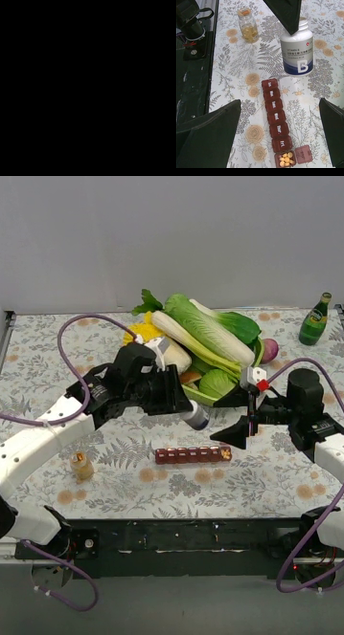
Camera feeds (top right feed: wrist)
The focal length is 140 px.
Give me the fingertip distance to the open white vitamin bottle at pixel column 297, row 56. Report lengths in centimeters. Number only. 8.9
